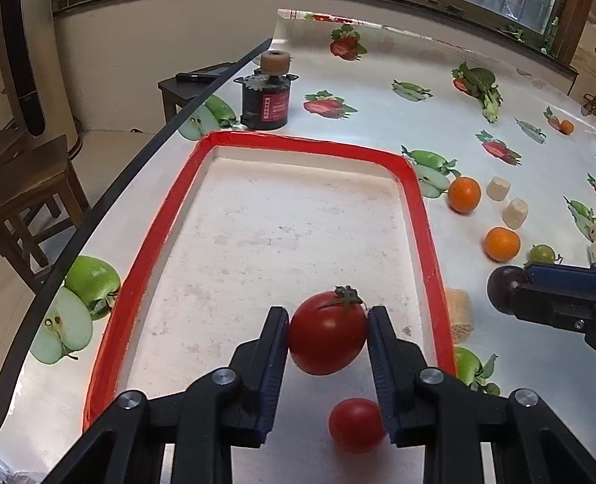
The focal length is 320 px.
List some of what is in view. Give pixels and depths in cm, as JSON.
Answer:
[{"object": "red-rimmed tray", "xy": [421, 205], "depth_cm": 26.0}, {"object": "large red tomato", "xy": [327, 335], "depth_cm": 10.9}]

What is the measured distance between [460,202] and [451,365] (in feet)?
0.585

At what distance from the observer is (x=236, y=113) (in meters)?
0.380

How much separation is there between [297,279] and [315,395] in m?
0.086

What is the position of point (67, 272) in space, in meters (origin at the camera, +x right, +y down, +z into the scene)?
(-0.177, 0.024, 0.196)

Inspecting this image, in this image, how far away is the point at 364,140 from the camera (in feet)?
1.217

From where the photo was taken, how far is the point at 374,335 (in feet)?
0.347

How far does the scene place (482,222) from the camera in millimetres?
294

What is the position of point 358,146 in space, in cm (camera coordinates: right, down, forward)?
(5.9, -9.4, 30.1)

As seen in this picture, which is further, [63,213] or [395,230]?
[63,213]

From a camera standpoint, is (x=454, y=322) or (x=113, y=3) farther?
(x=113, y=3)

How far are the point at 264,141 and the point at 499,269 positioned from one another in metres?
0.241

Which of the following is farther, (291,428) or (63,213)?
(63,213)

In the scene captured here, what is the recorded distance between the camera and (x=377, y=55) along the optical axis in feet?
1.852

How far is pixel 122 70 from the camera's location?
1.394 metres

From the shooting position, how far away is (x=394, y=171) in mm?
310

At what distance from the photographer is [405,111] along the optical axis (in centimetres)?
44.2

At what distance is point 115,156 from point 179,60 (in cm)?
64.5
